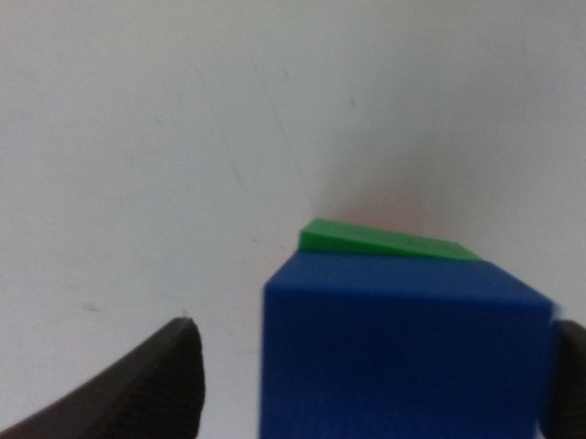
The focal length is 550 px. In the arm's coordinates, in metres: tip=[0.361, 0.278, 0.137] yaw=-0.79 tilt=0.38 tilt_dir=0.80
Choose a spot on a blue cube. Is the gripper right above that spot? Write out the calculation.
Blue cube: pixel (405, 355)
Spot straight below the gripper: (362, 361)
Gap right in the image ≈ 0.010 m
Gap up in the image ≈ 0.001 m
Image right, in the arm's axes = (cos(yaw), sin(yaw)) = (cos(-0.79), sin(-0.79)) = (0.704, -0.710)
Image up, in the arm's axes = (-sin(yaw), cos(yaw)) = (0.710, 0.704)
Move = gap right × image right + gap up × image up = 0.010 × (0.704, -0.710) + 0.001 × (0.710, 0.704) = (0.008, -0.006) m
New position = tip + move = (0.361, 0.278) + (0.008, -0.006) = (0.369, 0.272) m
Distance to move = √(0.008² + (-0.006)²) = 0.010 m
Lined up (within 0.02 m)? 0.010 < 0.02, so yes
